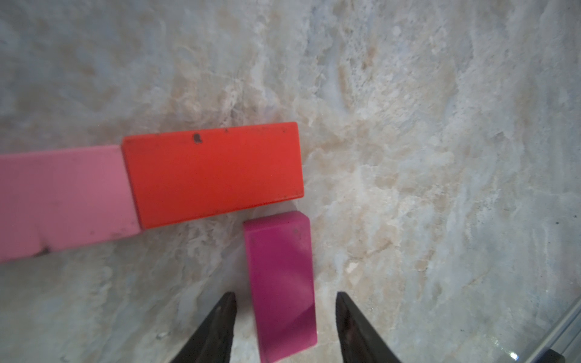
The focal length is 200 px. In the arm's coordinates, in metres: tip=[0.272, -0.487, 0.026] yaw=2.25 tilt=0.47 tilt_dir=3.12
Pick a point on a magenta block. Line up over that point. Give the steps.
Magenta block: pixel (278, 251)
Where the gripper would land: (286, 299)
Gap right in the image ≈ -0.005 m
Gap up in the image ≈ 0.024 m
Image right, in the arm's axes = (cos(yaw), sin(yaw)) = (cos(2.25), sin(2.25)) = (-0.628, 0.778)
Image up, in the arm's axes = (-sin(yaw), cos(yaw)) = (-0.778, -0.628)
Move = gap right * image right + gap up * image up = -0.005 * (-0.628, 0.778) + 0.024 * (-0.778, -0.628) = (-0.016, -0.019) m
Target = tip + move = (0.272, -0.487) + (-0.016, -0.019) = (0.256, -0.506) m
Distance to move = sqrt((-0.016)^2 + (-0.019)^2) = 0.025 m
Lined up to begin with (within 0.02 m)? 0.025 >= 0.02, so no
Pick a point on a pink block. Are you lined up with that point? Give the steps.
Pink block: pixel (63, 201)
Where the gripper would land: (286, 299)
Gap right in the image ≈ -0.076 m
Gap up in the image ≈ 0.049 m
Image right, in the arm's axes = (cos(yaw), sin(yaw)) = (cos(2.25), sin(2.25)) = (-0.628, 0.778)
Image up, in the arm's axes = (-sin(yaw), cos(yaw)) = (-0.778, -0.628)
Move = gap right * image right + gap up * image up = -0.076 * (-0.628, 0.778) + 0.049 * (-0.778, -0.628) = (0.010, -0.090) m
Target = tip + move = (0.272, -0.487) + (0.010, -0.090) = (0.282, -0.577) m
Distance to move = sqrt(0.010^2 + (-0.090)^2) = 0.091 m
Lined up (within 0.02 m)? 0.091 >= 0.02, so no
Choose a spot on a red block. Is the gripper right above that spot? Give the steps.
Red block: pixel (214, 172)
Where the gripper would land: (286, 299)
Gap right in the image ≈ -0.030 m
Gap up in the image ≈ 0.057 m
Image right, in the arm's axes = (cos(yaw), sin(yaw)) = (cos(2.25), sin(2.25)) = (-0.628, 0.778)
Image up, in the arm's axes = (-sin(yaw), cos(yaw)) = (-0.778, -0.628)
Move = gap right * image right + gap up * image up = -0.030 * (-0.628, 0.778) + 0.057 * (-0.778, -0.628) = (-0.026, -0.059) m
Target = tip + move = (0.272, -0.487) + (-0.026, -0.059) = (0.246, -0.546) m
Distance to move = sqrt((-0.026)^2 + (-0.059)^2) = 0.064 m
Lined up (within 0.02 m)? 0.064 >= 0.02, so no
